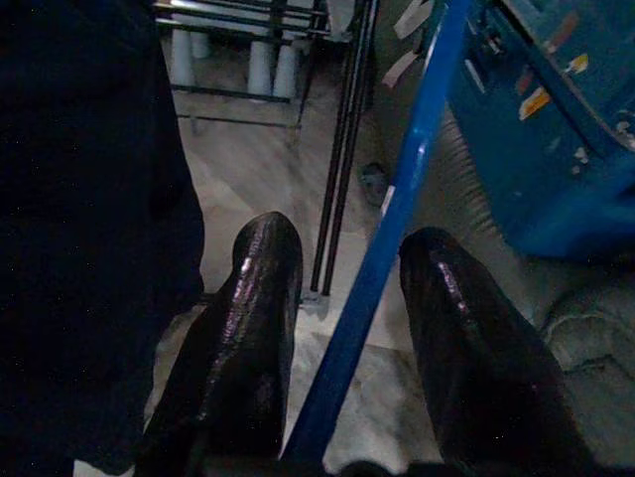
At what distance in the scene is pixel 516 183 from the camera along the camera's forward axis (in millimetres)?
539

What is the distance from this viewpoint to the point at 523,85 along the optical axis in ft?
1.73

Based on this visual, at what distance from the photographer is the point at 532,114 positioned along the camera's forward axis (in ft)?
1.67

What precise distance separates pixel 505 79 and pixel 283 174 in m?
0.66

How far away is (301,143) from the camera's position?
1.20 m

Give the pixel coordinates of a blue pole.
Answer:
(397, 209)

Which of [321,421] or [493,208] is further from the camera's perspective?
[493,208]

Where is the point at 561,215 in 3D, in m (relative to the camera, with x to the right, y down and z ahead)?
(0.279, -0.020, 0.461)

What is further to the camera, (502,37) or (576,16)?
(502,37)

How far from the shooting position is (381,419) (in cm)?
77.2

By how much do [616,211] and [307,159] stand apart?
33.34 inches

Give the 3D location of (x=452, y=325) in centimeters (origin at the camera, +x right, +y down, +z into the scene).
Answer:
(2.3, 1.6, 6.7)

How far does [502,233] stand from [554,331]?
14.5 centimetres

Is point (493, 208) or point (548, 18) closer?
point (548, 18)

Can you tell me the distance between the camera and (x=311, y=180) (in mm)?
1116

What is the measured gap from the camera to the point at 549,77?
1.568 ft

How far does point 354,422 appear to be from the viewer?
0.76 m

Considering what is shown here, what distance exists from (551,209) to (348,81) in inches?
14.01
